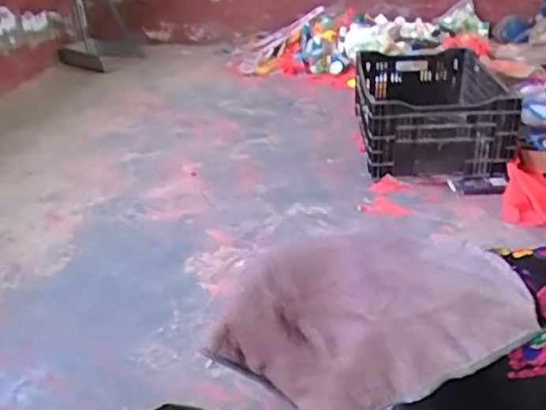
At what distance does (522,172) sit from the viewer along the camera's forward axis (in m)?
1.579

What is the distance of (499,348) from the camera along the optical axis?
1.308 ft

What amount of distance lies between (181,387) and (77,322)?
1.073 feet

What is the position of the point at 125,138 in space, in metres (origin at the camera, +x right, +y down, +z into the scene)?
(-0.533, -0.242, 2.122)

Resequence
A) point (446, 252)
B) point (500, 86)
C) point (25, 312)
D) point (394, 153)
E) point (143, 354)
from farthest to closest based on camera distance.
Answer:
1. point (500, 86)
2. point (394, 153)
3. point (25, 312)
4. point (143, 354)
5. point (446, 252)

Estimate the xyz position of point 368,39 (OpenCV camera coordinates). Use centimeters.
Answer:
(43.1, -74.7, 263.1)

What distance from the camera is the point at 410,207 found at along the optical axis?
4.999 ft

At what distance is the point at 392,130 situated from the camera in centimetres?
158.5

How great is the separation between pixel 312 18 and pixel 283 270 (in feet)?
8.461

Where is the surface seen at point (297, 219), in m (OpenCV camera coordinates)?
(0.063, 0.038, 1.529)

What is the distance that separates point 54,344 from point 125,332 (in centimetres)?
13.9

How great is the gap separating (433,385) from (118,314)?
0.934 meters

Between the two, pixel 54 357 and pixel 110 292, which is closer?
pixel 54 357

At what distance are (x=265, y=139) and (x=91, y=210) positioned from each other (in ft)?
2.184

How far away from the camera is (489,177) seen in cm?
160.4

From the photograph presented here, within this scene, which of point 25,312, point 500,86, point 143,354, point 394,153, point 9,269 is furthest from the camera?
point 500,86

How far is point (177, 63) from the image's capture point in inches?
112.68

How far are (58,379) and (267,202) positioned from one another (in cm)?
74.4

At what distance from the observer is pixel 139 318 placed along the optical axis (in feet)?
3.993

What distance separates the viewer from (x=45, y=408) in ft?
3.372

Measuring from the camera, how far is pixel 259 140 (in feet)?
6.728

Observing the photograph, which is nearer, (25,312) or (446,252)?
(446,252)
